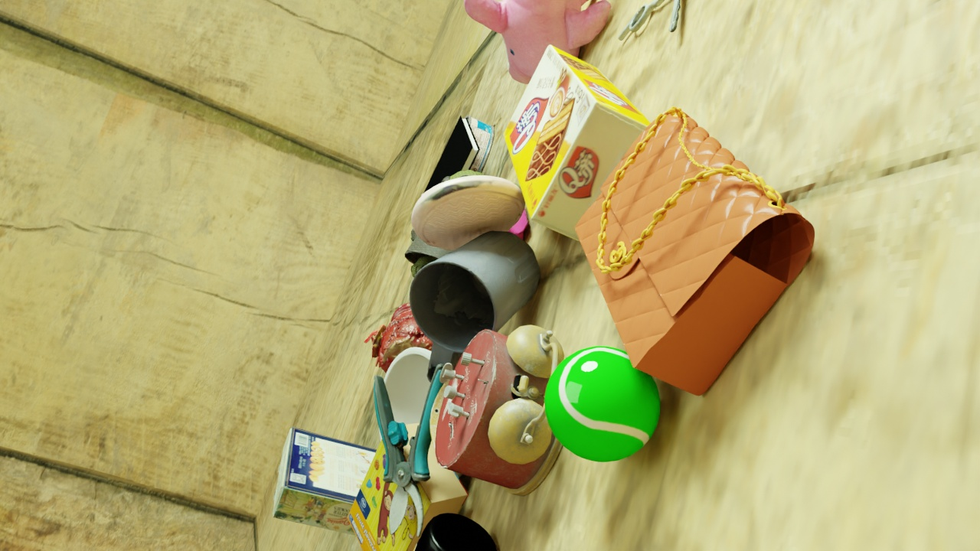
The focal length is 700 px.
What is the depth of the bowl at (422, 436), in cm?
70.0
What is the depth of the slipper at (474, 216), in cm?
69.6
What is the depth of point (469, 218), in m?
0.829
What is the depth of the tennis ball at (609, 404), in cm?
40.1
